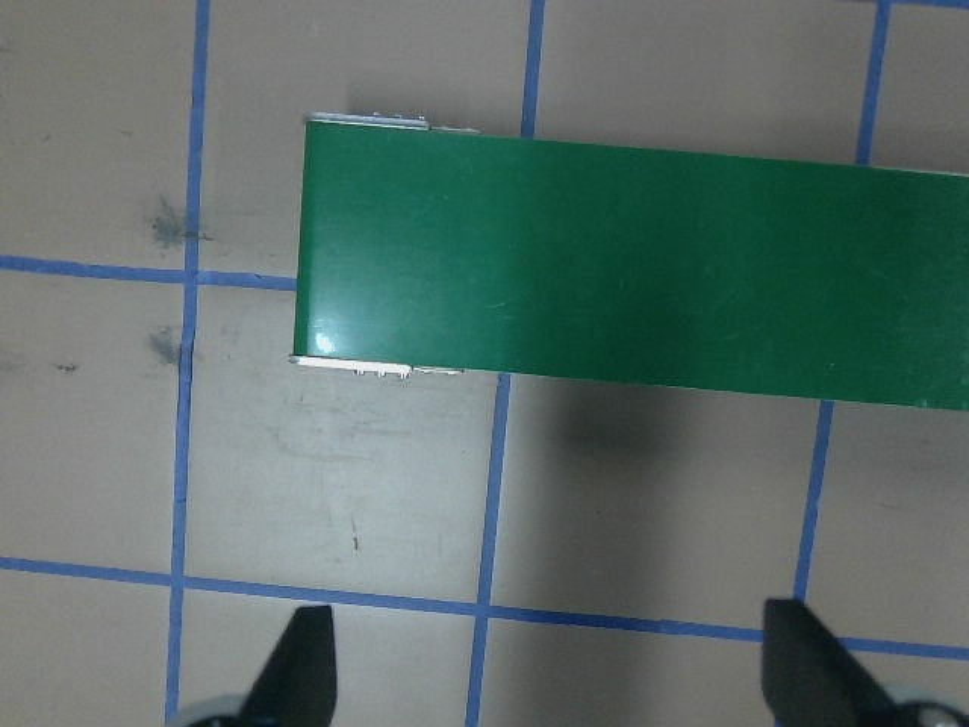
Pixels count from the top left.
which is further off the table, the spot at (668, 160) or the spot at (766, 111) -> spot at (668, 160)
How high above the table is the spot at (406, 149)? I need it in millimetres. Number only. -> 73
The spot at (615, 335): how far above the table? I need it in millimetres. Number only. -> 75
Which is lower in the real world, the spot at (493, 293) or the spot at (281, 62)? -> spot at (281, 62)
